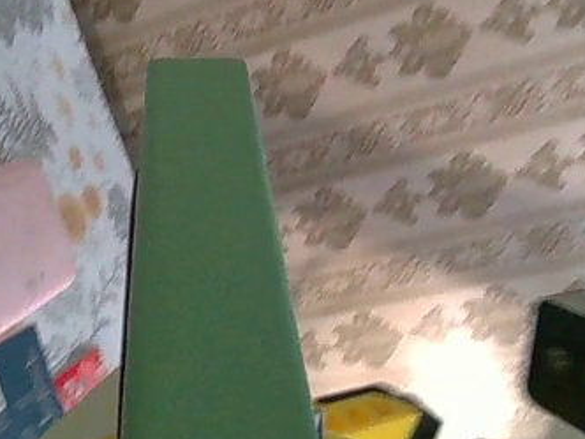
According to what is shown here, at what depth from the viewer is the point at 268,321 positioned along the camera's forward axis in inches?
2.74

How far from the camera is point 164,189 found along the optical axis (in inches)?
3.30

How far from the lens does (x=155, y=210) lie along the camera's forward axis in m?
0.081

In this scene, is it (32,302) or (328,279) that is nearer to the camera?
(32,302)

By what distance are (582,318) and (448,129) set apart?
44.6 cm

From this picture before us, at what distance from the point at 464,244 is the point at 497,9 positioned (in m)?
0.222

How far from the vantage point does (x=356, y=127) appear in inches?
26.36

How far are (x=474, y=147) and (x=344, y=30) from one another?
0.535ft

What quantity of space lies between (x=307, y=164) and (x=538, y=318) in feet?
1.495

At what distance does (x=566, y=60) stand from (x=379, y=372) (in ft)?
1.187

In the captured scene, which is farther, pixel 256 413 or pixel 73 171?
pixel 73 171

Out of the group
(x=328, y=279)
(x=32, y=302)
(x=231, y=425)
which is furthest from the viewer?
(x=328, y=279)

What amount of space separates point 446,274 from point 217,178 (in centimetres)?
64.7

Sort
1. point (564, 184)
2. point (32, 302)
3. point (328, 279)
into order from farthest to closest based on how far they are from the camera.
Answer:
point (328, 279) → point (564, 184) → point (32, 302)

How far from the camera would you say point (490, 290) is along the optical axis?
2.333 ft

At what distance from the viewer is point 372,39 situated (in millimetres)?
640

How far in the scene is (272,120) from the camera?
0.677 m

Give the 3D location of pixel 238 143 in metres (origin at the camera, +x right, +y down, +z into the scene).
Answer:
(-0.007, -0.010, 0.093)

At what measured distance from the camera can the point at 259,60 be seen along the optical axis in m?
0.658

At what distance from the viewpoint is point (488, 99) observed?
2.123 ft

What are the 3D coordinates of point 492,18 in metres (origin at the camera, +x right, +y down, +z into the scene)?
(0.174, -0.177, 0.622)

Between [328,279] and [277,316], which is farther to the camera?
[328,279]

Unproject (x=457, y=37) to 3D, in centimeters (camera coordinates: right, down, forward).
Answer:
(14.5, -16.3, 63.1)
